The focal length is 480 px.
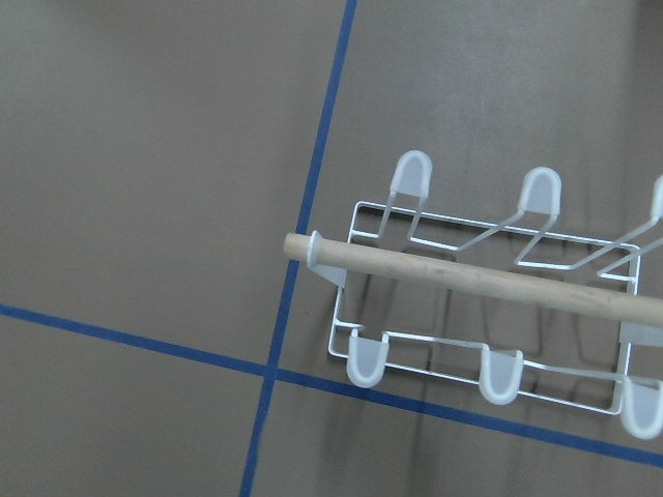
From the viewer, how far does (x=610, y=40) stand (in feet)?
1.34

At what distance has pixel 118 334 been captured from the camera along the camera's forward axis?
0.44m

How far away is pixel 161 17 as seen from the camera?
47.5 cm

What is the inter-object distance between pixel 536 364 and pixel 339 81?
296mm

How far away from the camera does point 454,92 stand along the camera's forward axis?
42.2cm

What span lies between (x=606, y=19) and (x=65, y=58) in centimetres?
51.3

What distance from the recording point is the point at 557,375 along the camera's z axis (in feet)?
1.23

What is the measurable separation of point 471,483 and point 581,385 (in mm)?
115

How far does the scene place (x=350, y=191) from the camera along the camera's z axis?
424mm

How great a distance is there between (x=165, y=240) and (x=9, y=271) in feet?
0.53

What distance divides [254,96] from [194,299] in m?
0.20

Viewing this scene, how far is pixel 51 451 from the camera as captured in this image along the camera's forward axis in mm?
430

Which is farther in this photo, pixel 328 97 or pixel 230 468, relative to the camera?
pixel 328 97

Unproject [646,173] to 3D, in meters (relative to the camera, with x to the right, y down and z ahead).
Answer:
(0.257, -0.060, 0.390)

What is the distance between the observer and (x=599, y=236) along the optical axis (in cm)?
38.8

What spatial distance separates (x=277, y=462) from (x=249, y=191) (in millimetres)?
236

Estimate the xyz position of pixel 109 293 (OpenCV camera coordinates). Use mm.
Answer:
(-207, 43, 443)

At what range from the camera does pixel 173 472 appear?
412 millimetres

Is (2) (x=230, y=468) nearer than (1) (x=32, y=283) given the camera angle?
Yes

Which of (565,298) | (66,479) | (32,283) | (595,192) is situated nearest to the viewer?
(565,298)

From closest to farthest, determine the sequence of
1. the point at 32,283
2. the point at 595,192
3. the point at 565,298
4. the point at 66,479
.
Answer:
the point at 565,298 < the point at 595,192 < the point at 66,479 < the point at 32,283

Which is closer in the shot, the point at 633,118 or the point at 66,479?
the point at 633,118

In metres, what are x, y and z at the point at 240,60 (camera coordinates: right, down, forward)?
(-0.088, -0.178, 0.456)
